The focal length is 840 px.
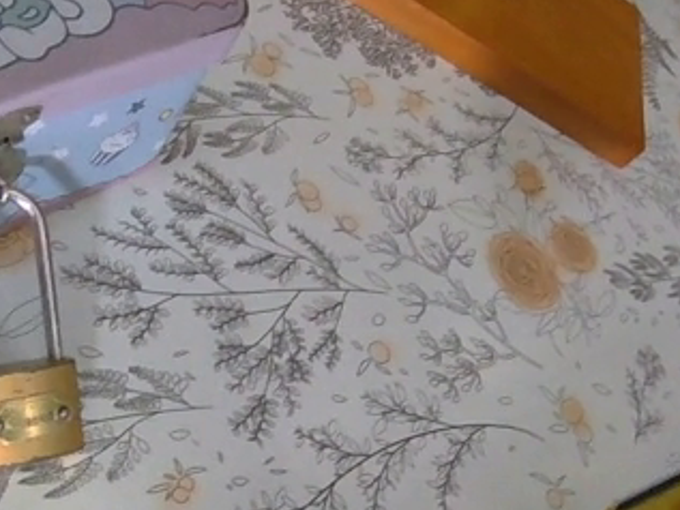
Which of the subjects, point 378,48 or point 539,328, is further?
point 378,48

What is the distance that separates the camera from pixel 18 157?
0.215m

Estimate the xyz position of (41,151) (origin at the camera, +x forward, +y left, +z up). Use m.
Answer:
(0.227, 0.081, 0.028)

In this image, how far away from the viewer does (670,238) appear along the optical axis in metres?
0.447

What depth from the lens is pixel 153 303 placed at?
0.269m

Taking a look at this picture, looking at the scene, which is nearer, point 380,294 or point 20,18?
point 20,18

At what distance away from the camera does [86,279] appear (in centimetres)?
26.2

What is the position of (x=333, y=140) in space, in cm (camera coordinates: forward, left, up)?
(35.1, 0.3, 4.6)

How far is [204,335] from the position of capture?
10.76 inches

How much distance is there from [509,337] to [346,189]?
0.091 metres

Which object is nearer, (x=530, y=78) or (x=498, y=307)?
(x=498, y=307)

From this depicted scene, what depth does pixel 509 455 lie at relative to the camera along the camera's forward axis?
315 millimetres

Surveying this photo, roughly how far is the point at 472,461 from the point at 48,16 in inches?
8.06

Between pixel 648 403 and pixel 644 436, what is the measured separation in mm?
18

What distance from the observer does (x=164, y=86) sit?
246 mm

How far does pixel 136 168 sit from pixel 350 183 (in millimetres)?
94

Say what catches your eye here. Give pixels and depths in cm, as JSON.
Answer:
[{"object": "small brass padlock", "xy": [22, 412], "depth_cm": 21.3}]

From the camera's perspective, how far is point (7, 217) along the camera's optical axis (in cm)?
24.8
